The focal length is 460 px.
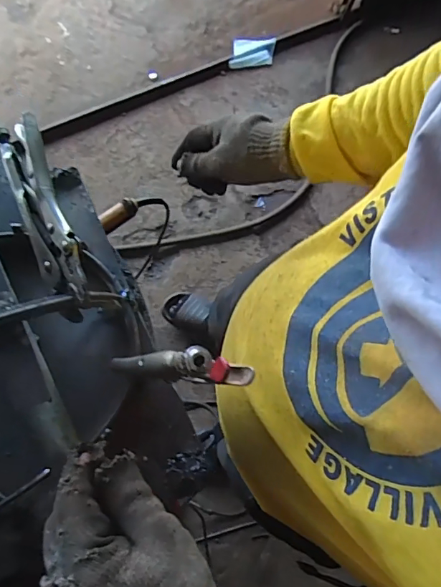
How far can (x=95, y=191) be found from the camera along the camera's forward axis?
1.383 metres

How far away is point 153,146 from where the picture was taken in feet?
4.706

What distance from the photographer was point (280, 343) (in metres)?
0.292

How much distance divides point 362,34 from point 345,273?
1.618m

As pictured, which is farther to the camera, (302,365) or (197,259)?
(197,259)

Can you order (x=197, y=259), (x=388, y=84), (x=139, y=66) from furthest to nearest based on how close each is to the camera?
(x=139, y=66) > (x=197, y=259) > (x=388, y=84)

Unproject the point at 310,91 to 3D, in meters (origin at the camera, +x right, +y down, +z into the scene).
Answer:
(0.280, -0.634, 1.547)

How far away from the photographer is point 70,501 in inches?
10.13

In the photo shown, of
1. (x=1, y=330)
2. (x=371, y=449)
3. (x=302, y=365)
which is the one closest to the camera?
(x=371, y=449)

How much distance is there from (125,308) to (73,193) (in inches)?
5.36

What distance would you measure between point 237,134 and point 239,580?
1.104m

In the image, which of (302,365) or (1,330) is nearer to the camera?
(302,365)

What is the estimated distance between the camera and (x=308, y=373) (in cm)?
26.5

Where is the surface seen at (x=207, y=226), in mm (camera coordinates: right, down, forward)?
(-42, -192, 1379)

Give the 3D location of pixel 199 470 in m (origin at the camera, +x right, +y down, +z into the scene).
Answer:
(-0.019, 0.159, 0.398)

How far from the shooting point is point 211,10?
1659 millimetres

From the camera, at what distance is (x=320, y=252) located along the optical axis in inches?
12.41

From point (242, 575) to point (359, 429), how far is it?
1.123 m

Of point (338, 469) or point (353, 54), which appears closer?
point (338, 469)

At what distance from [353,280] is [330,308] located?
0.80 inches

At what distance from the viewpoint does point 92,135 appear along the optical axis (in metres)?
1.418

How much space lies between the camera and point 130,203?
2.553 ft

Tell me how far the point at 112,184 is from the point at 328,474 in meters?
1.274
